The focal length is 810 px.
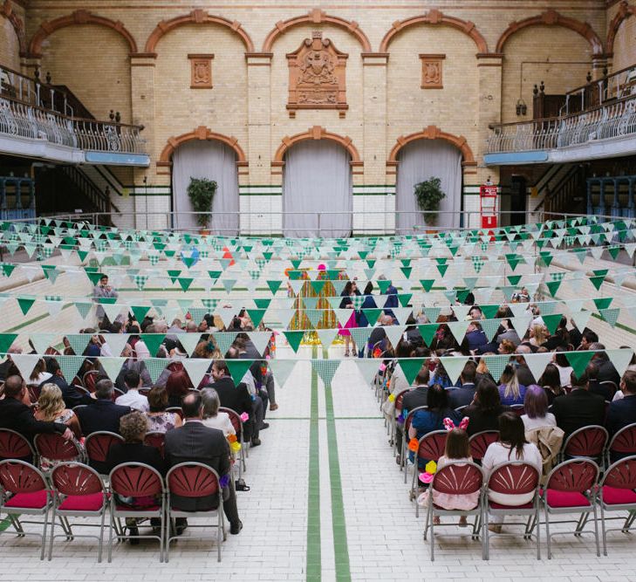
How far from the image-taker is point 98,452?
25.5ft

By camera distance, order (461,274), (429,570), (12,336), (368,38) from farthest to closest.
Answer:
(368,38) → (461,274) → (12,336) → (429,570)

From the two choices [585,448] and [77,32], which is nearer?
[585,448]

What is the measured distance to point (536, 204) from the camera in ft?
89.7

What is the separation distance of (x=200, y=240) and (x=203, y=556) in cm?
1182

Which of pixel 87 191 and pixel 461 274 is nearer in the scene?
pixel 461 274

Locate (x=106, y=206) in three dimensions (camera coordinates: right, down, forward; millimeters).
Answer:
(-7075, -2824, 26984)

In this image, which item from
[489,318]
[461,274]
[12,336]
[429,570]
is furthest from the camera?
[461,274]

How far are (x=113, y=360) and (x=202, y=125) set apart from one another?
66.2 ft

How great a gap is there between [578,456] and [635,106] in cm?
1367

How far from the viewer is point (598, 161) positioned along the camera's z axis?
79.7 feet

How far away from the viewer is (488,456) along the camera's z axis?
282 inches

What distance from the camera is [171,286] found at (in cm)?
2180

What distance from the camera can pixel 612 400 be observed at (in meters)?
8.87

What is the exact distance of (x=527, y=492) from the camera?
7078 millimetres

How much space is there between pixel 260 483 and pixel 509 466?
3.36 metres

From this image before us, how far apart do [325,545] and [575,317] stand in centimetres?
386

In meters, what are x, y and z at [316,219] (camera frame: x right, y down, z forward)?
(-0.06, -2.47, 27.89)

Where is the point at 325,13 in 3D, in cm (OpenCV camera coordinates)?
(26, -906, 2641)

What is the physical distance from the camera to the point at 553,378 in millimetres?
8648

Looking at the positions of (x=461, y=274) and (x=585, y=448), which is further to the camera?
(x=461, y=274)

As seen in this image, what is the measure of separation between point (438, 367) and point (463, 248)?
8866mm

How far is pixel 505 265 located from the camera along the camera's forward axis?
67.3ft
